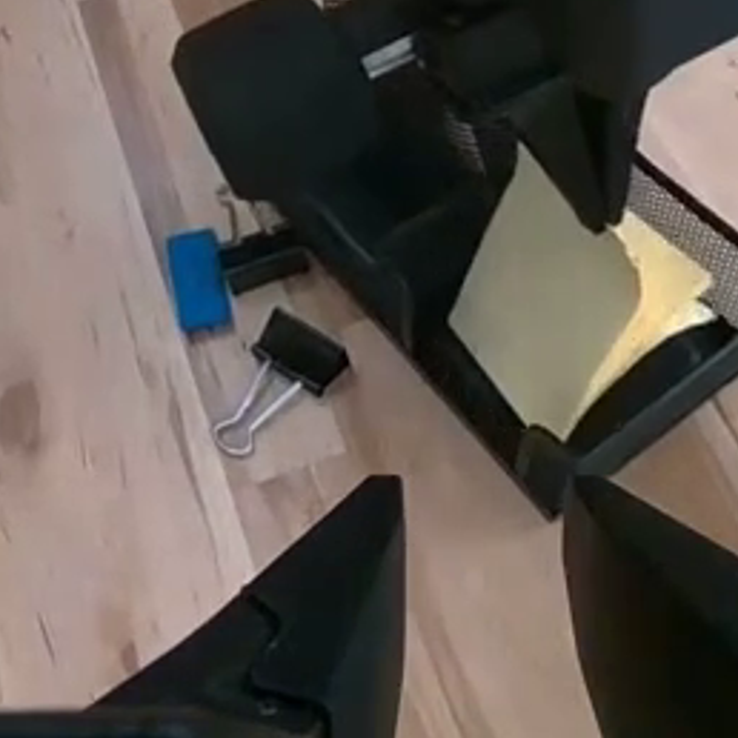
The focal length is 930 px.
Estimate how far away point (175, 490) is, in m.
0.327
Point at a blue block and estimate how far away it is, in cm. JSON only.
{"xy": [198, 281], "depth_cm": 36.4}
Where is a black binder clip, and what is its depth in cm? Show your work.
Location: (298, 353)
Opposite edges: (243, 457), (315, 330)
Apparent size = sqrt((315 - 243)^2 + (457 - 330)^2) = 146 px
Real size ≈ 5.3 cm
Depth = focal length * real size / apparent size = 930 * 5.3 / 146 = 33.8 cm
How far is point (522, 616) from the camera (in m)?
0.303
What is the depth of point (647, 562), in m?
0.079
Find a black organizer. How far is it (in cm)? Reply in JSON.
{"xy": [433, 181], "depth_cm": 35.9}
